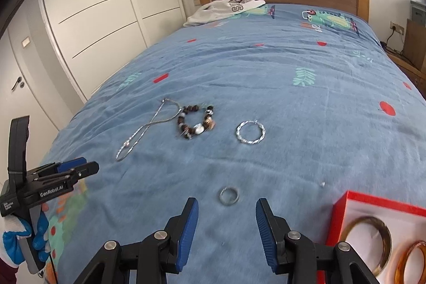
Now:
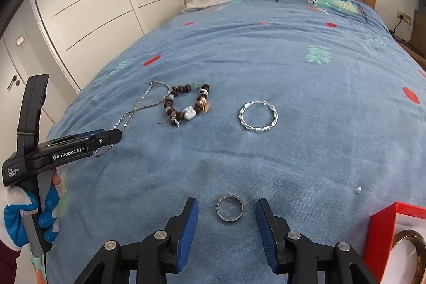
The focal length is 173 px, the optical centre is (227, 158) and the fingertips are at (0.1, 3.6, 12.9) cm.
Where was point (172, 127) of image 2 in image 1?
[186, 139]
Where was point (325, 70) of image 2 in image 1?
[308, 92]
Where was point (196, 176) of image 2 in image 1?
[205, 175]
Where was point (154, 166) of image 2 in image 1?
[172, 168]
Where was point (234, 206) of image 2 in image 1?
[232, 194]
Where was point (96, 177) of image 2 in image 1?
[118, 177]
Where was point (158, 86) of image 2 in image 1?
[169, 104]
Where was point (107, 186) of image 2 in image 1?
[130, 184]
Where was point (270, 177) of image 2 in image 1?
[257, 175]
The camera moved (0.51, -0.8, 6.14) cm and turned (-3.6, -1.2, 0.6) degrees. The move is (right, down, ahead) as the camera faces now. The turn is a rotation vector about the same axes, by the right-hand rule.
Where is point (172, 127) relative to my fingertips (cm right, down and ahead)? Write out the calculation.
Same point in image 1: (186, 139)
Lens distortion: too large to triangulate
Estimated depth: about 18.5 cm
Right of the camera: about -6.1 cm
Down from the camera: about -3.5 cm
From the fingertips = (right, down, depth) - fingertips = (-6.1, -3.5, 18.5) - (0.1, 3.6, 12.9) = (-6.2, -7.1, 5.6) cm
Between the fingers? no
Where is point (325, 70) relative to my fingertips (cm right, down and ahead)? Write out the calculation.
Same point in image 1: (308, 92)
Lens distortion: too large to triangulate
Estimated depth: about 20.4 cm
Right of the camera: about 14.8 cm
Down from the camera: about -13.1 cm
From the fingertips = (right, down, depth) - fingertips = (14.8, -13.1, 20.4) - (0.1, 3.6, 12.9) = (14.7, -16.7, 7.5) cm
Between the fingers? no
